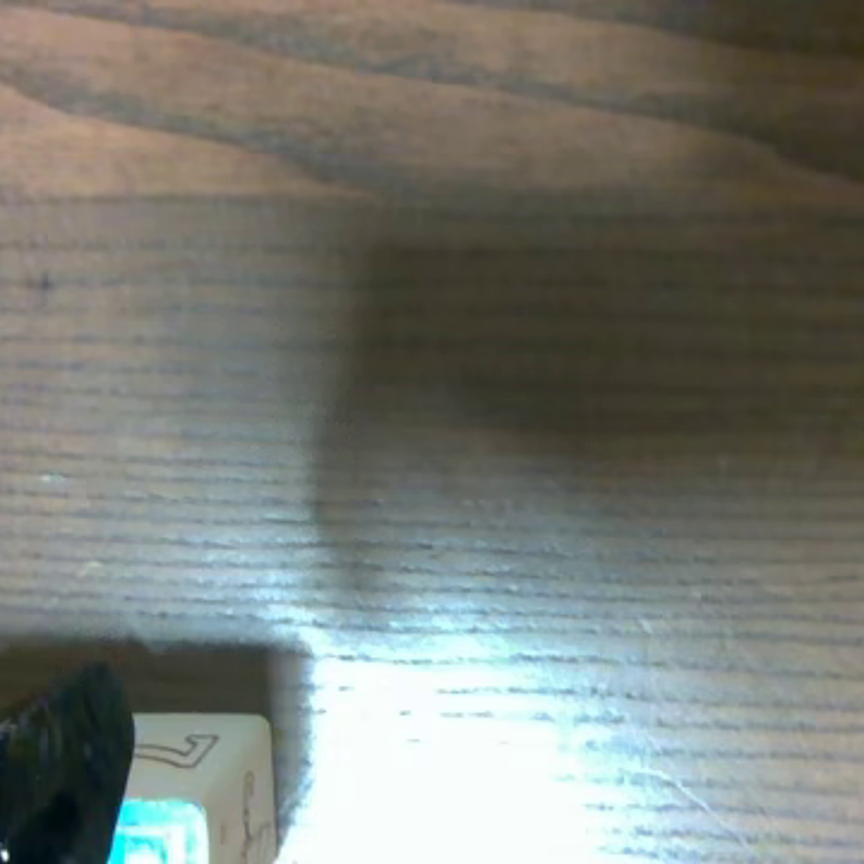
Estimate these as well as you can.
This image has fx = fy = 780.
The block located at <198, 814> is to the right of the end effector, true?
No
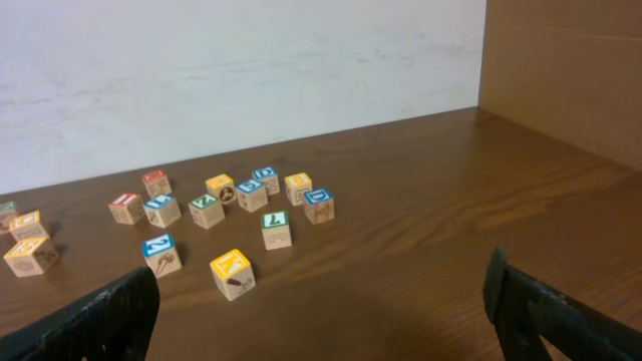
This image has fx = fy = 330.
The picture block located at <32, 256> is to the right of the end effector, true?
No
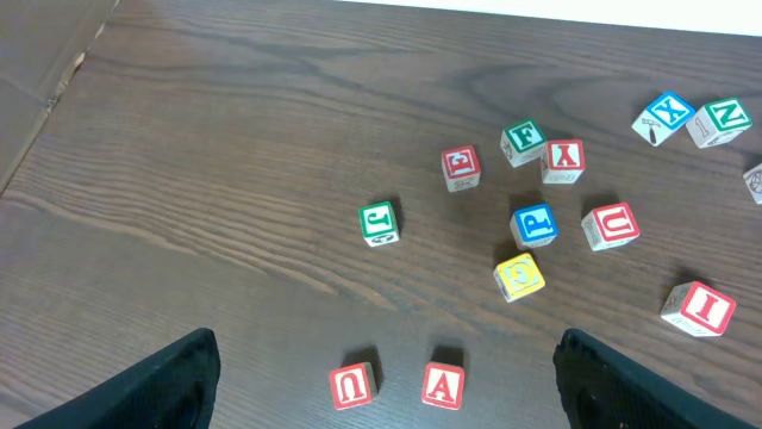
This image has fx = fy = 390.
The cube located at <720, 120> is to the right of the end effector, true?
Yes
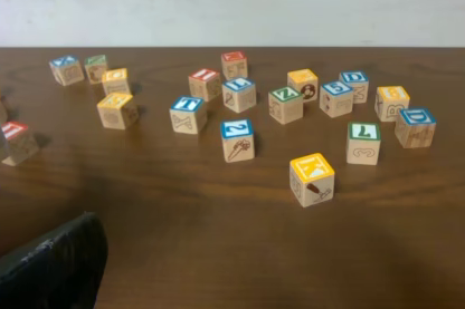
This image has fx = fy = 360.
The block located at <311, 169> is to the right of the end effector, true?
Yes
